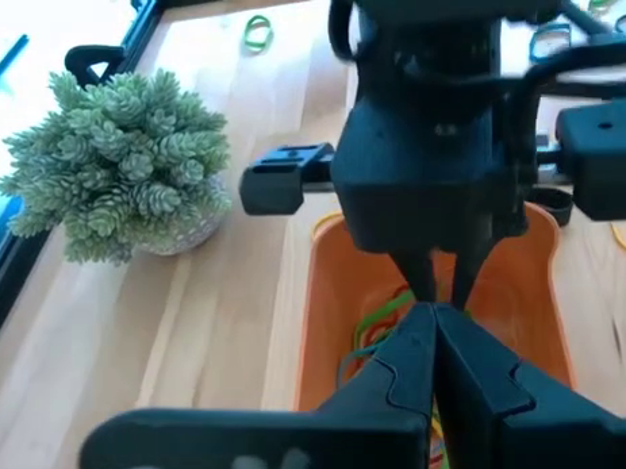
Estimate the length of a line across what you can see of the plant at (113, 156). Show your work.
Actual size: about 13.0 cm
Edges: (111, 79), (116, 262)
Size in pixels = sqrt((116 - 111)^2 + (262 - 79)^2) = 183 px
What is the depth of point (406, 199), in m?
0.14
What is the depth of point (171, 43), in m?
0.59
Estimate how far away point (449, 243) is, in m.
0.15
